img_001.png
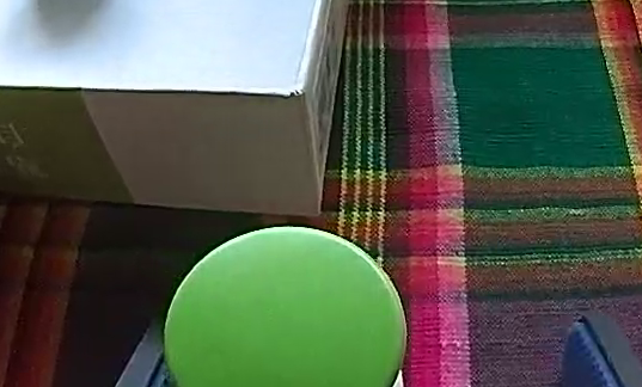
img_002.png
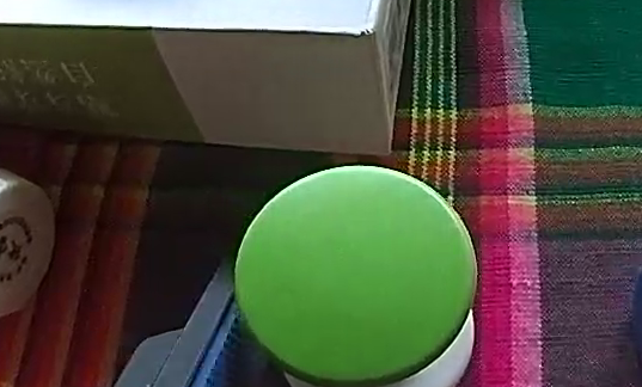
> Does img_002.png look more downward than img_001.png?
Yes.
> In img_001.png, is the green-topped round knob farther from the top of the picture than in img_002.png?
Yes.
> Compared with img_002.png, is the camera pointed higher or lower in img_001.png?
Higher.
